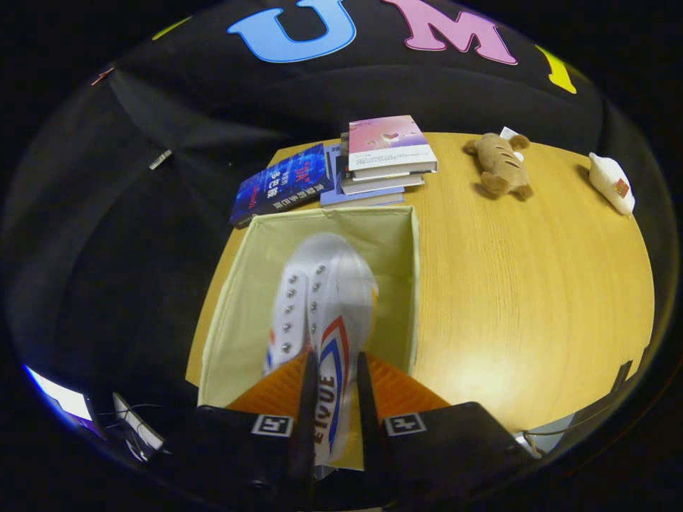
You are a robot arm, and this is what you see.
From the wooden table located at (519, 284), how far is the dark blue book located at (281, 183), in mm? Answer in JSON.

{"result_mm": 537}

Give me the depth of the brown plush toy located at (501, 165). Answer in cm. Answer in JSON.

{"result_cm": 35.7}

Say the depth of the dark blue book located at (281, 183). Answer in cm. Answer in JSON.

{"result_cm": 50.9}

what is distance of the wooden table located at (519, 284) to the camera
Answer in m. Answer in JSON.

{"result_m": 0.295}

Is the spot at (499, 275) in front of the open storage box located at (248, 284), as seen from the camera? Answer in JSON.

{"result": false}

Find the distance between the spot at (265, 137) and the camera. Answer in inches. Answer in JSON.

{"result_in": 28.4}

